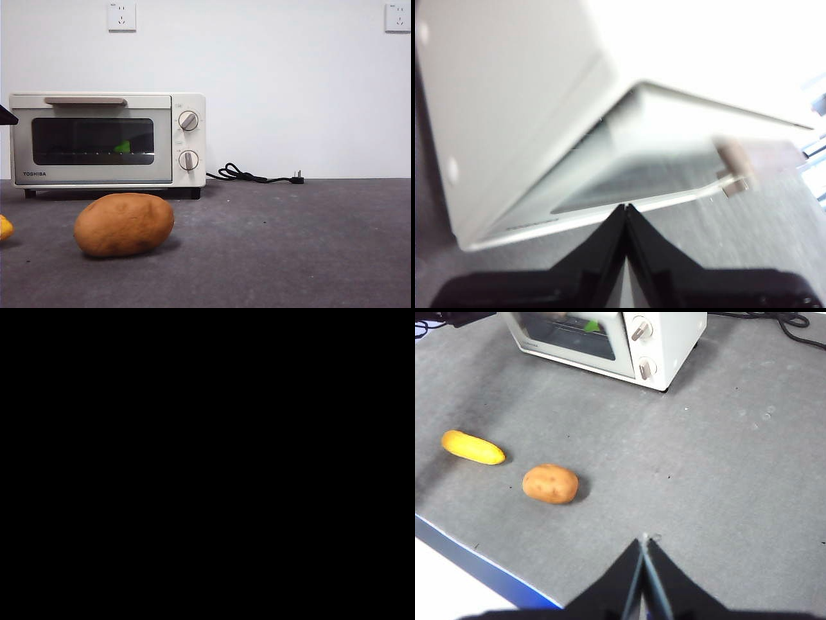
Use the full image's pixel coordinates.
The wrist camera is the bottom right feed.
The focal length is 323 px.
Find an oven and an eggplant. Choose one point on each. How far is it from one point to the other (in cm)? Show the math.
Oven: pixel (625, 341), depth ≈ 54.8 cm
Eggplant: pixel (593, 325), depth ≈ 58.5 cm
Gap across the image ≈ 7.4 cm
Depth gap = 58.5 - 54.8 = 3.7 cm
Distance = sqrt(gap across the image^2 + depth gap^2) = sqrt(7.4^2 + 3.7^2) = 8.3 cm
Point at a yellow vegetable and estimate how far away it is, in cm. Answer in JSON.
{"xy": [474, 448], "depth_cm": 58.0}
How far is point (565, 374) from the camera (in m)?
0.705
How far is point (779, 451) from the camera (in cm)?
55.0
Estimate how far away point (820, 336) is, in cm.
68.0
